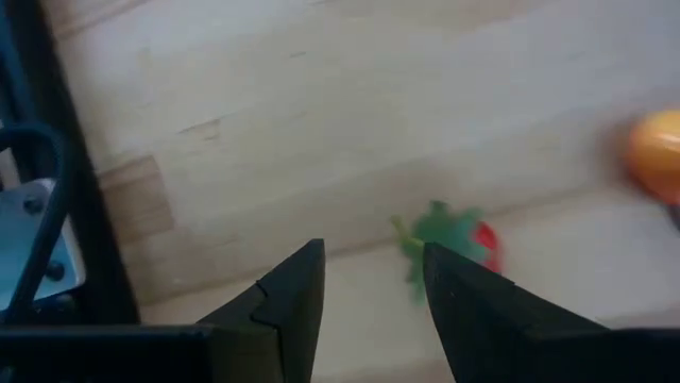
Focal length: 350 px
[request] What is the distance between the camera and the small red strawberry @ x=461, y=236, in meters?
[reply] Depth: 0.150 meters.
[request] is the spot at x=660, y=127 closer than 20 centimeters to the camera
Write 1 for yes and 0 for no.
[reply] 1
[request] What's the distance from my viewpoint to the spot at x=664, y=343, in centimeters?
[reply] 3.5 centimeters, roughly.
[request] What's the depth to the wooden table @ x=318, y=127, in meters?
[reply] 0.156 meters or so.
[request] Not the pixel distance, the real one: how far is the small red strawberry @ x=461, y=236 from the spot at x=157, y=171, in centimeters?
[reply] ~14.6 centimeters
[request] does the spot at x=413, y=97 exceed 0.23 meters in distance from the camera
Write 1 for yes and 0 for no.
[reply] 0
